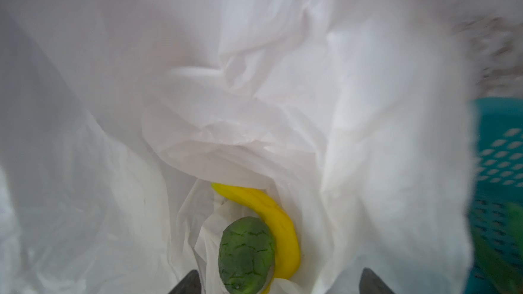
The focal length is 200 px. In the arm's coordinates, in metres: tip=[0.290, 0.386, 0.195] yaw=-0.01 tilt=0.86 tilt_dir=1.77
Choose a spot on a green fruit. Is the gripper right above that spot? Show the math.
Green fruit: at (246, 255)
Spot straight below the gripper: (309, 261)
Error right in the picture ≈ -0.055 m
Error up in the picture ≈ 0.007 m
Picture right, in the arm's axes = (cos(yaw), sin(yaw)) = (cos(-0.01), sin(-0.01)) = (1.000, -0.010)
Picture up, in the arm's axes = (-sin(yaw), cos(yaw)) = (0.010, 1.000)
Move = error right × picture right + error up × picture up = -0.055 × (1.000, -0.010) + 0.007 × (0.010, 1.000) = (-0.055, 0.008) m
Goal = tip + move = (0.290, 0.386) + (-0.055, 0.008) = (0.235, 0.394) m
Distance to move = √((-0.055)² + 0.008²) = 0.056 m
Lined up (within 0.02 m)? 0.056 ≥ 0.02, so no
